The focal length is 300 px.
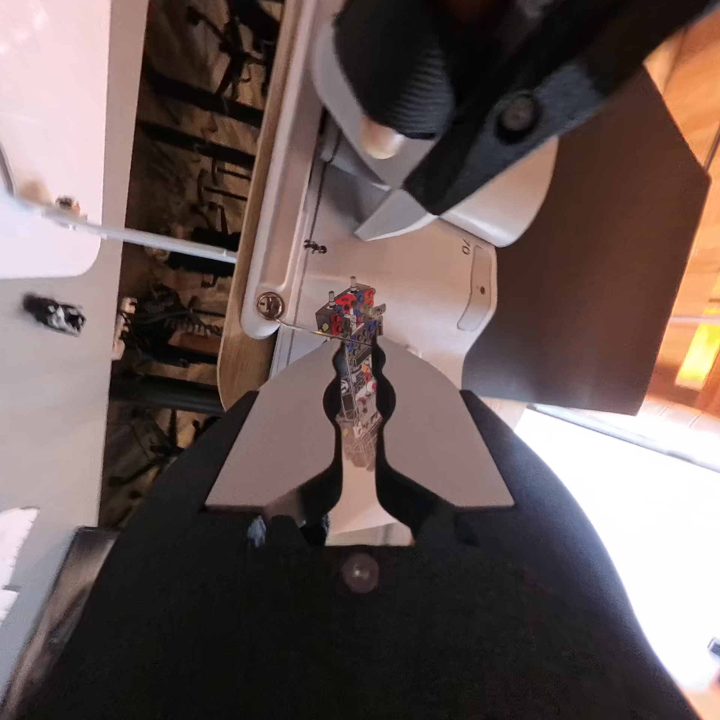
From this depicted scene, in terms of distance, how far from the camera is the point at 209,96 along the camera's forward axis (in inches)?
55.30

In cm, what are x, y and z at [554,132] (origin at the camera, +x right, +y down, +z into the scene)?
(3.6, -4.2, 5.6)

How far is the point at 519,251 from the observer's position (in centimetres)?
20.4

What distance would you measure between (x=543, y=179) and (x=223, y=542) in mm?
215

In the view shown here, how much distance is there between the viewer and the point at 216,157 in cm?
149.5

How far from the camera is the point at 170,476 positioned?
0.069 m

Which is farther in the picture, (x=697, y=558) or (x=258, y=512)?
(x=697, y=558)

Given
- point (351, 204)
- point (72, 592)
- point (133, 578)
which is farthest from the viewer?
point (72, 592)

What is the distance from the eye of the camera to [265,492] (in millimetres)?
66

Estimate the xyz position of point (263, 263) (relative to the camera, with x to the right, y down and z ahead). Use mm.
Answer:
(-39, -39, 122)

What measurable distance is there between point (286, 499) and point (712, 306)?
2.624 metres

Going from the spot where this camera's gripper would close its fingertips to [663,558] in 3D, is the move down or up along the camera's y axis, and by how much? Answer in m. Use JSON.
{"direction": "down", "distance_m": 0.182}

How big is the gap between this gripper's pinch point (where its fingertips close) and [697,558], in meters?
0.354

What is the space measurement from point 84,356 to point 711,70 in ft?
13.647

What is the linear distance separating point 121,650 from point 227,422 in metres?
0.048

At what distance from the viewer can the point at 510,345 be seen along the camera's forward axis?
0.233 m

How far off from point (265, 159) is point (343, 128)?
5.1 cm

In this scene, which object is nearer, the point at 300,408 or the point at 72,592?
the point at 300,408

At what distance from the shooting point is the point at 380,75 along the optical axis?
64 mm

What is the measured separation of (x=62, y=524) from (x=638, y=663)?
1.302ft

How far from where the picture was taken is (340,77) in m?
0.085

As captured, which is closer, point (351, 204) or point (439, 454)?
point (439, 454)

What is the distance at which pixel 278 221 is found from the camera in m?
0.121

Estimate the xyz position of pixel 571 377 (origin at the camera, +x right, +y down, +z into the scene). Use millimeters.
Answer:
(197, 16, 282)

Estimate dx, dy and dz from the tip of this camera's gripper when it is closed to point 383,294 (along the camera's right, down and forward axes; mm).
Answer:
(12, -26, 13)

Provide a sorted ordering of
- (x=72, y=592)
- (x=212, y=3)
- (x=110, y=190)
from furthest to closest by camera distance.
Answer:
(x=212, y=3)
(x=72, y=592)
(x=110, y=190)

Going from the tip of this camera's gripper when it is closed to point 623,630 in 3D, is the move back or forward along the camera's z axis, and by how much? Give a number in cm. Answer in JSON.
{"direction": "back", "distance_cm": 9.8}
